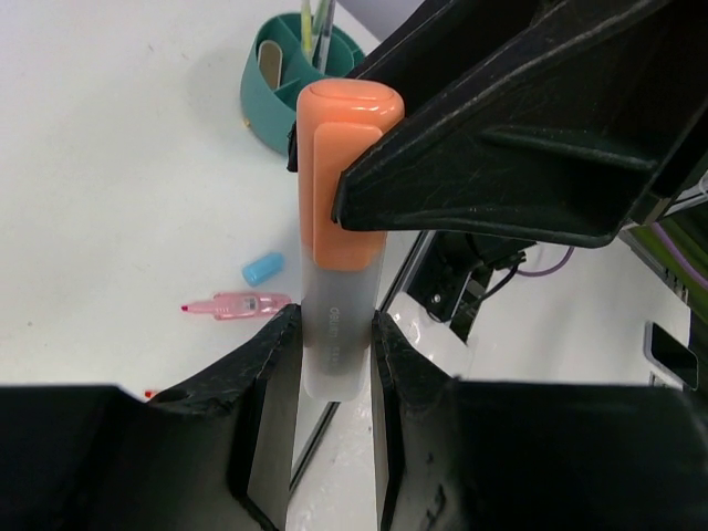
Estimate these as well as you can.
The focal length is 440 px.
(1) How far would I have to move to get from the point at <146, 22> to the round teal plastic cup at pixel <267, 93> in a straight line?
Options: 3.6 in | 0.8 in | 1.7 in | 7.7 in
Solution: 7.7 in
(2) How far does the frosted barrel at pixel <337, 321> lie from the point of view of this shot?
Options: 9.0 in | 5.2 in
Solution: 5.2 in
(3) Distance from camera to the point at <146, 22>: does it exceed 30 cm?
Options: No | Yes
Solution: Yes
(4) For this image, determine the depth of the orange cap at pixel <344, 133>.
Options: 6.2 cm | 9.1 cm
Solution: 9.1 cm
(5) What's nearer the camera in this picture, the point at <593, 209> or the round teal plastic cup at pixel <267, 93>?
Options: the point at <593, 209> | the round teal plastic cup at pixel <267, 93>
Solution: the point at <593, 209>
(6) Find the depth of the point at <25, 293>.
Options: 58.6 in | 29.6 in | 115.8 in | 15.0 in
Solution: 15.0 in
